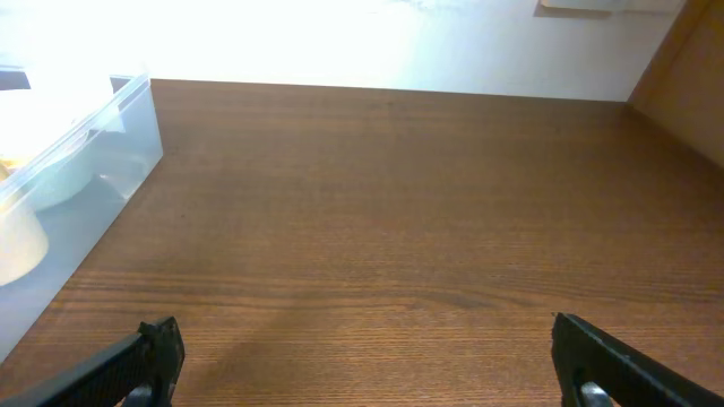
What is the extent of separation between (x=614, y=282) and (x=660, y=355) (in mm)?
68

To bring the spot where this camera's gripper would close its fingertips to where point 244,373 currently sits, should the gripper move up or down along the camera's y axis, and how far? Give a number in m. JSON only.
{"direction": "down", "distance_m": 0.075}

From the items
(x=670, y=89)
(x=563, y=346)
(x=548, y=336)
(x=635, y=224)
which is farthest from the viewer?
(x=670, y=89)

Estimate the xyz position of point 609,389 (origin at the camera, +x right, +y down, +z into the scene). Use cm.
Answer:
(4.8, 3.6, 7.0)

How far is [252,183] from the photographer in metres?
0.384

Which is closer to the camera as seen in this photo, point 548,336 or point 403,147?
point 548,336

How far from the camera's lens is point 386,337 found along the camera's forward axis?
26.2cm

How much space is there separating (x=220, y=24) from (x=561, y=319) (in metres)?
0.577

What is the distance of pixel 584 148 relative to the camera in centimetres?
50.6

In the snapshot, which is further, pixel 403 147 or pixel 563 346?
pixel 403 147

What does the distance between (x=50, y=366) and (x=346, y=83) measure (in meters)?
0.504

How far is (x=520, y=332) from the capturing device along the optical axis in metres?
0.273

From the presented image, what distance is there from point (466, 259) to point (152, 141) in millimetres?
336

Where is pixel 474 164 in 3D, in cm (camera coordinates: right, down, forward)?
(14.2, -4.6, 45.0)

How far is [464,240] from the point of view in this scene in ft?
1.132

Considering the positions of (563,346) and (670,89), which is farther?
(670,89)

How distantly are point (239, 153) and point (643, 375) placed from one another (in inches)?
16.53

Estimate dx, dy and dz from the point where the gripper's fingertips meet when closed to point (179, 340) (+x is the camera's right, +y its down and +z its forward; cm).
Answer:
(-4.8, 0.2, 0.2)

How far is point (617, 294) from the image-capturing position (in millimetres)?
309

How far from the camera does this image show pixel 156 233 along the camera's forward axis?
1.048 ft

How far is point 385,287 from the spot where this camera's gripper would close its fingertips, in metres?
0.205

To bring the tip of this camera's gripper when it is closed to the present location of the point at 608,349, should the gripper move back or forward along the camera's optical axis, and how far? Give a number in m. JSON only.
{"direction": "back", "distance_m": 0.024}

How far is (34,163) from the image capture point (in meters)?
0.226

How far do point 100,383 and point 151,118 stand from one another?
36.4 cm

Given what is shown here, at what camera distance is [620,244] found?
36.0 centimetres

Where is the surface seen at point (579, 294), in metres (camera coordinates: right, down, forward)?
(0.186, 0.078, 0.306)

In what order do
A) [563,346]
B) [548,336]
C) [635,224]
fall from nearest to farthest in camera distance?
[563,346], [548,336], [635,224]
